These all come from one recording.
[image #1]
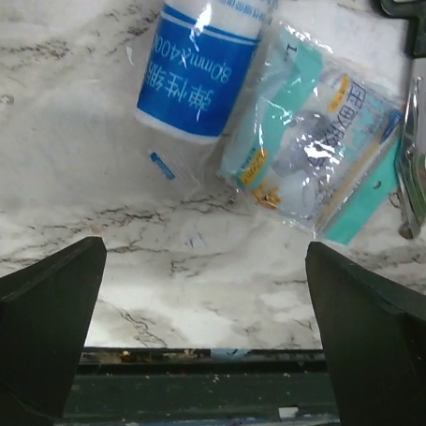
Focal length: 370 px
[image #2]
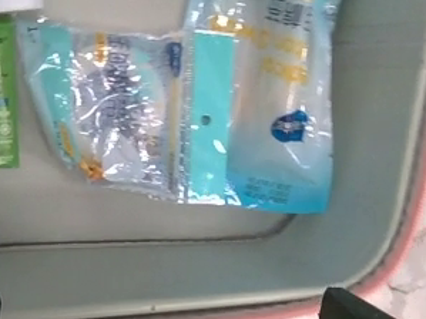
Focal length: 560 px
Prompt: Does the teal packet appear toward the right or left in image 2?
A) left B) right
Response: A

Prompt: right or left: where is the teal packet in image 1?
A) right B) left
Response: A

